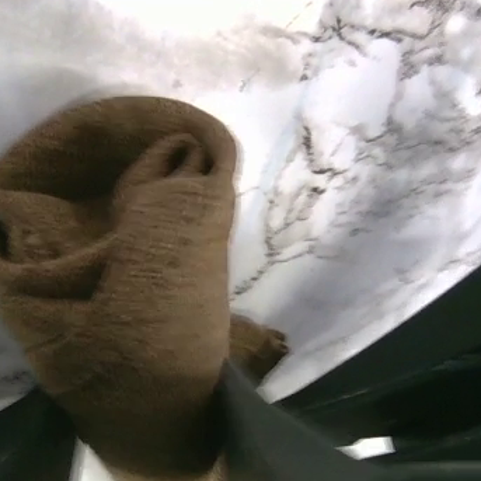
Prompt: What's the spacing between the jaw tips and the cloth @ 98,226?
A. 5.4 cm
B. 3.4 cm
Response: A. 5.4 cm

